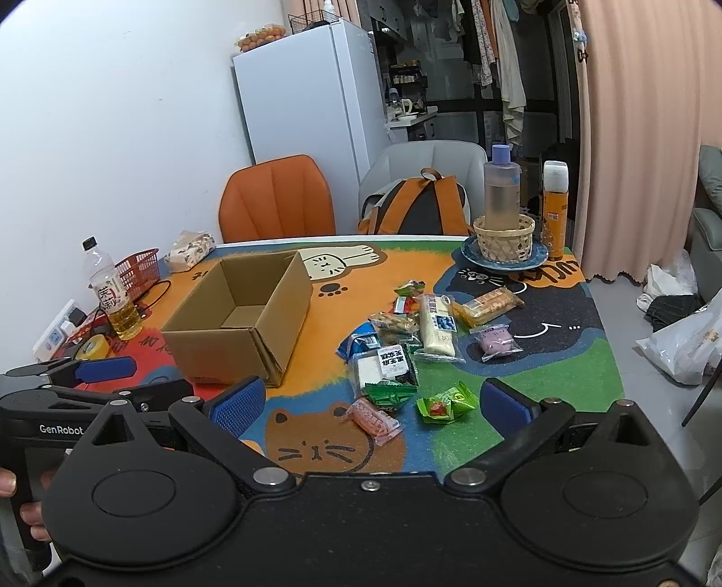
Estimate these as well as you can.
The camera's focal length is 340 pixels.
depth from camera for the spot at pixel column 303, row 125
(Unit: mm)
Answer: I'd say 1256 millimetres.
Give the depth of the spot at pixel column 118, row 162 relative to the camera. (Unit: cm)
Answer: About 77.9 centimetres.
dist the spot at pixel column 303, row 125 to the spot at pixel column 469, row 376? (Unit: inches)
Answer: Around 49.4 inches, point to point.
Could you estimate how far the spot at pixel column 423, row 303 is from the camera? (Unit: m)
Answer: About 0.478 metres from the camera.
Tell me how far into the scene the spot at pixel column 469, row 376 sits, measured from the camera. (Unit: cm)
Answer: That's 38.8 centimetres.
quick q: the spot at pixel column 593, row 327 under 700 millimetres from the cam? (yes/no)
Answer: yes
